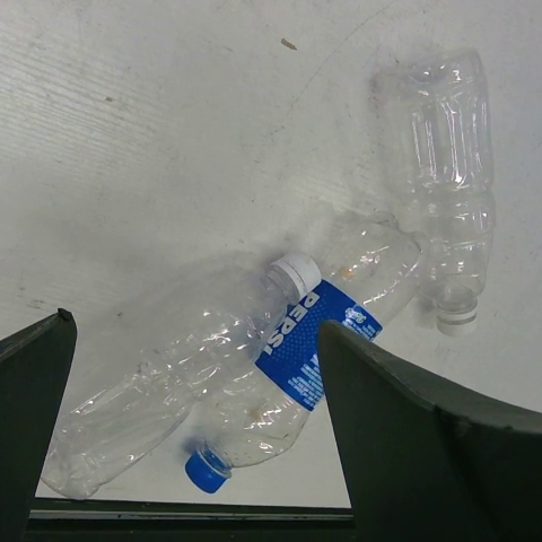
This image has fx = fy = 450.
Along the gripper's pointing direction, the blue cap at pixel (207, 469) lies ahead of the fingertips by 10 mm.
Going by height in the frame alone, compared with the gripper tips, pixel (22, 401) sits lower.
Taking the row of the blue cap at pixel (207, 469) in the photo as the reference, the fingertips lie above it.
